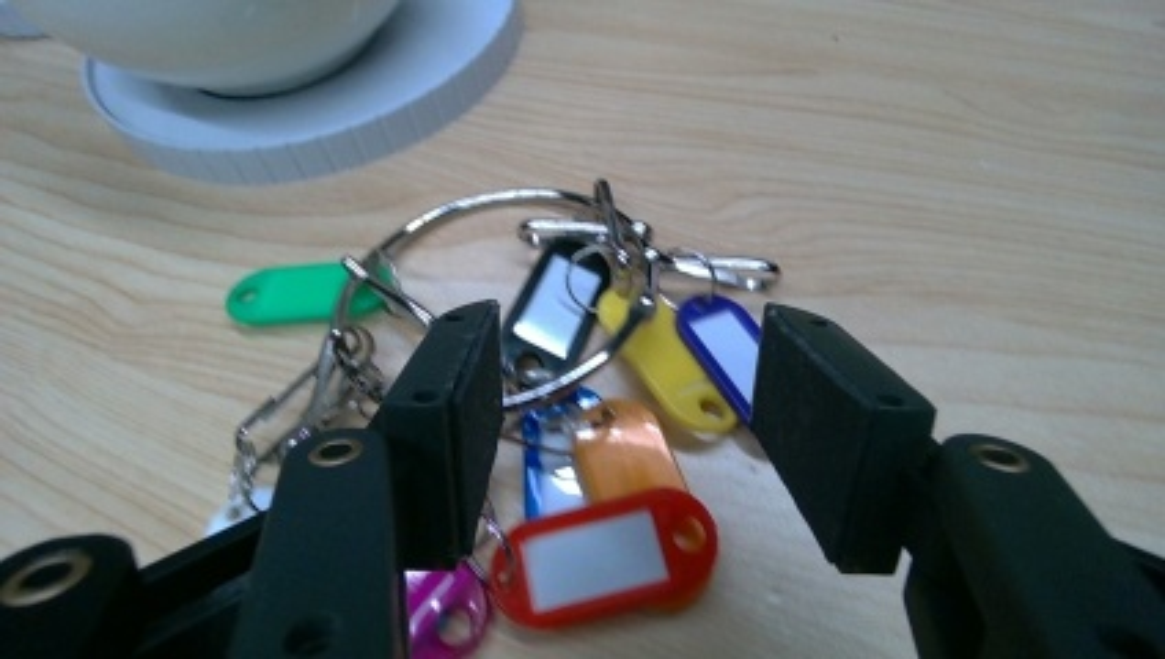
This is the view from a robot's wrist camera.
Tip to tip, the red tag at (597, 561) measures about 0.047 m.
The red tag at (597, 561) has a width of 0.021 m.
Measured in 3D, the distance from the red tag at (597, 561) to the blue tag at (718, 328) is 0.067 m.
